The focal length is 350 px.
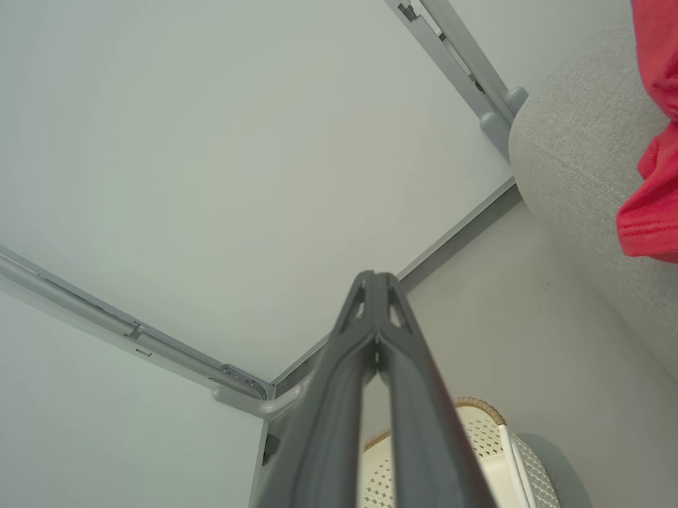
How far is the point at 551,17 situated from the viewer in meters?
0.59

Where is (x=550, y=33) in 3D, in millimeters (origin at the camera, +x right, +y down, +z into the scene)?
(395, -414, 608)

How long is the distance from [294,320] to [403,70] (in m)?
0.68

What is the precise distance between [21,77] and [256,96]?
0.44m

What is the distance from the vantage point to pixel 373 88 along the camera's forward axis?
0.67m

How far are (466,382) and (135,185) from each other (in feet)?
2.62

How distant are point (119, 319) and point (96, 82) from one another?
0.56 meters

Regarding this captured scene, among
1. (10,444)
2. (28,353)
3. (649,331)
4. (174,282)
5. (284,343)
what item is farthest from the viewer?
(284,343)

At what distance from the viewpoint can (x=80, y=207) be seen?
0.81 m

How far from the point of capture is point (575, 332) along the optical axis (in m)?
0.52

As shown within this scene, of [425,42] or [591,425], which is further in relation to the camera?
[425,42]

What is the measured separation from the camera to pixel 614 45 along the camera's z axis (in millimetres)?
298

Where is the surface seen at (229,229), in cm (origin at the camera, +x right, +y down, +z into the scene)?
(-25.7, -5.7, 83.5)

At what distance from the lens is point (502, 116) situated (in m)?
0.69

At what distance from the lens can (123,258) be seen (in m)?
0.88

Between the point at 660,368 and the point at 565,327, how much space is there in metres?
0.14

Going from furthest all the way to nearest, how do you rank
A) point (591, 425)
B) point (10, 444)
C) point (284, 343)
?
point (284, 343), point (10, 444), point (591, 425)

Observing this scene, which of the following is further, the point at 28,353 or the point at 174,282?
the point at 174,282

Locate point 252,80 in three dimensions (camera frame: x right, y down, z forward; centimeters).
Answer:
(-16.5, -33.3, 66.9)

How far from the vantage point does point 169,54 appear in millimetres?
647

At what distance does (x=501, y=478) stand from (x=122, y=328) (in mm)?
873

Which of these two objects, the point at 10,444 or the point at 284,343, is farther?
the point at 284,343

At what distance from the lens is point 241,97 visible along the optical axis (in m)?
0.69
